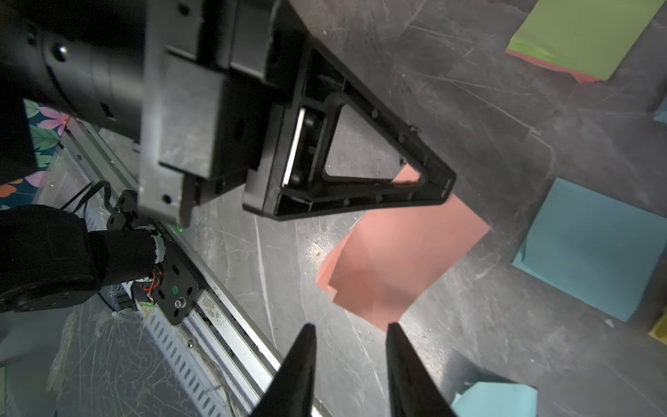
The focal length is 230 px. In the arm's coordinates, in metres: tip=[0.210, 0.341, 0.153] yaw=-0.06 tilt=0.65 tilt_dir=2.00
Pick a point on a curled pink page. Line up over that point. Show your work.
Curled pink page: at (401, 246)
Going straight down, the gripper lands at: (367, 308)
Offset right in the image ~ 0.020 m
Offset up in the image ~ 0.033 m
Image right, in the arm's axes = (cos(yaw), sin(yaw)) = (cos(-0.06), sin(-0.06)) = (0.998, -0.060)
Image up, in the arm's axes = (-sin(yaw), cos(yaw)) = (0.060, 0.998)
Move = offset right * image right + offset up * image up = 0.020 * (0.998, -0.060) + 0.033 * (0.060, 0.998) = (0.022, 0.032) m
Target = tip + move = (0.210, 0.341) + (0.022, 0.032) = (0.232, 0.373) m
Distance to move = sqrt(0.022**2 + 0.032**2) = 0.039 m
Lined up already (within 0.02 m)? 0.039 >= 0.02, so no
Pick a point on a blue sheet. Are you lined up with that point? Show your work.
Blue sheet: at (591, 248)
Going straight down, the gripper lands at: (367, 308)
Offset right in the image ~ 0.152 m
Offset up in the image ~ 0.028 m
Image right, in the arm's axes = (cos(yaw), sin(yaw)) = (cos(-0.06), sin(-0.06)) = (0.998, -0.060)
Image up, in the arm's axes = (-sin(yaw), cos(yaw)) = (0.060, 0.998)
Move = offset right * image right + offset up * image up = 0.152 * (0.998, -0.060) + 0.028 * (0.060, 0.998) = (0.153, 0.019) m
Target = tip + move = (0.210, 0.341) + (0.153, 0.019) = (0.363, 0.360) m
Distance to move = sqrt(0.153**2 + 0.019**2) = 0.154 m
Lined up (within 0.02 m)? 0.154 >= 0.02, so no
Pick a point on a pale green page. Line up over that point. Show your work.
Pale green page: at (582, 35)
Going straight down, the gripper lands at: (367, 308)
Offset right in the image ~ 0.150 m
Offset up in the image ~ 0.183 m
Image right, in the arm's axes = (cos(yaw), sin(yaw)) = (cos(-0.06), sin(-0.06)) = (0.998, -0.060)
Image up, in the arm's axes = (-sin(yaw), cos(yaw)) = (0.060, 0.998)
Move = offset right * image right + offset up * image up = 0.150 * (0.998, -0.060) + 0.183 * (0.060, 0.998) = (0.161, 0.174) m
Target = tip + move = (0.210, 0.341) + (0.161, 0.174) = (0.371, 0.515) m
Distance to move = sqrt(0.161**2 + 0.174**2) = 0.237 m
Lined up already (within 0.02 m)? 0.237 >= 0.02, so no
